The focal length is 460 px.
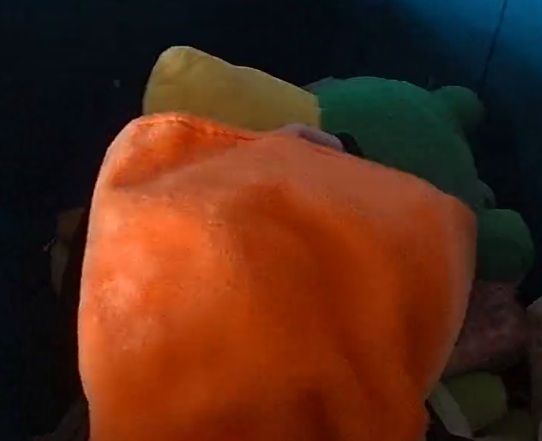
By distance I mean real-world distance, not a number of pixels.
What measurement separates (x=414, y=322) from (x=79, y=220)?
250mm

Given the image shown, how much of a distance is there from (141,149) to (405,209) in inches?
2.55

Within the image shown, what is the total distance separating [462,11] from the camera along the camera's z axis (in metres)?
0.258

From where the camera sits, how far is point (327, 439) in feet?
0.259

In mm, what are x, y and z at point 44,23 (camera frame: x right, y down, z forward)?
(-185, -170, 328)

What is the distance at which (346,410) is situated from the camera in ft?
0.260

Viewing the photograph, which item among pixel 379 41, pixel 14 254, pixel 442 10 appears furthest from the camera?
pixel 379 41

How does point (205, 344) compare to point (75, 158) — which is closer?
point (205, 344)

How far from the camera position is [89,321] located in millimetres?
89

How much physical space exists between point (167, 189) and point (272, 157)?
25 millimetres

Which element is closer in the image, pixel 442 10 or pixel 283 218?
pixel 283 218

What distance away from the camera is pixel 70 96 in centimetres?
38.4

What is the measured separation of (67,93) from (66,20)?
0.071 metres

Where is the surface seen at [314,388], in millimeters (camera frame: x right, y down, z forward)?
(8, 30, 79)

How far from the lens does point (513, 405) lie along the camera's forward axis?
0.221 metres

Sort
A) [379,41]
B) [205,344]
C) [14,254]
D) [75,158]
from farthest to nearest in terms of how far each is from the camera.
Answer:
[75,158] > [379,41] > [14,254] > [205,344]

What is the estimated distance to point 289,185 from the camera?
0.319 feet

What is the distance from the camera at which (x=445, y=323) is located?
0.095 metres

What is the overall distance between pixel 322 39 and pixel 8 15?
0.283m

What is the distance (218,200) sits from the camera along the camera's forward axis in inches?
3.64

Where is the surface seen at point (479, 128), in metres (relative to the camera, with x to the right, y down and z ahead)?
(0.143, -0.066, 0.291)

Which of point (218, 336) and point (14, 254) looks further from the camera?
point (14, 254)

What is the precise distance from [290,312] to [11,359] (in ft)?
0.761
